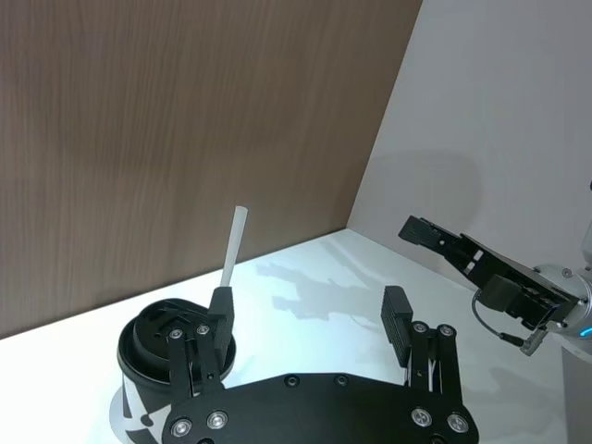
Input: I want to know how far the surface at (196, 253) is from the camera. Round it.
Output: 53 cm
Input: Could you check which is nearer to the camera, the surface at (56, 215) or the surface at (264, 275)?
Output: the surface at (56, 215)
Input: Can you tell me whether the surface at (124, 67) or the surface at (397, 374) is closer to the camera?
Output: the surface at (124, 67)
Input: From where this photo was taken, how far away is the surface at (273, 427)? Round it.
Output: 10 cm
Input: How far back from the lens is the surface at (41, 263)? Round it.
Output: 36 cm
